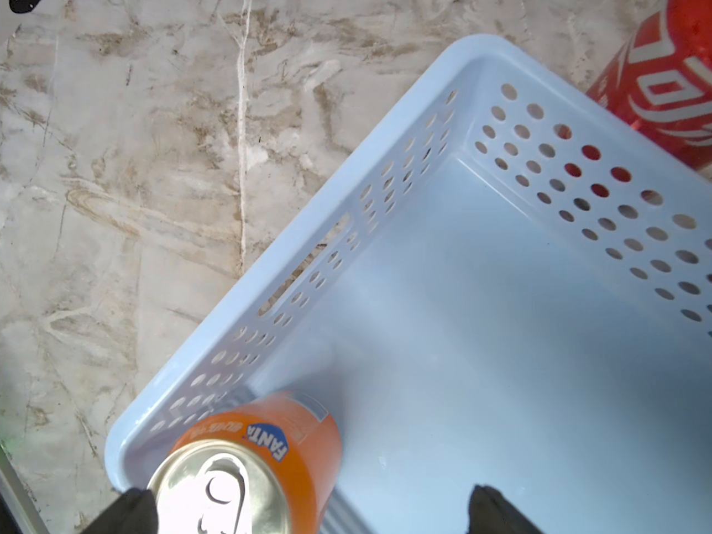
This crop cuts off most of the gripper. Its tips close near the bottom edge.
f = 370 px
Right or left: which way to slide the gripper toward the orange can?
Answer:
left
